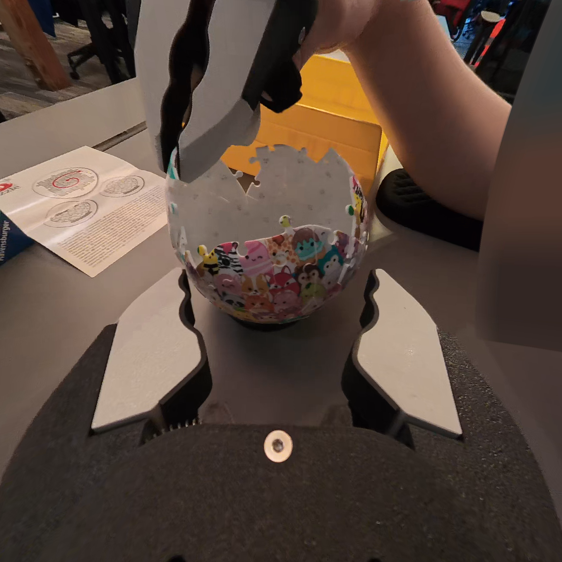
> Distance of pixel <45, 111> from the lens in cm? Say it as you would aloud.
thirty-nine centimetres
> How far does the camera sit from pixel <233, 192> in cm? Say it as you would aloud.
fifteen centimetres
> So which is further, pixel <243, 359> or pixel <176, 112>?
pixel <243, 359>
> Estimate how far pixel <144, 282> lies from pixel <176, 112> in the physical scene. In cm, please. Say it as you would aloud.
fifteen centimetres
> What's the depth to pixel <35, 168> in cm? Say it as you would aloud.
thirty centimetres
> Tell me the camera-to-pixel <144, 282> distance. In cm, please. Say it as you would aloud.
twenty-two centimetres
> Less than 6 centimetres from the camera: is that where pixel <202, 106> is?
no
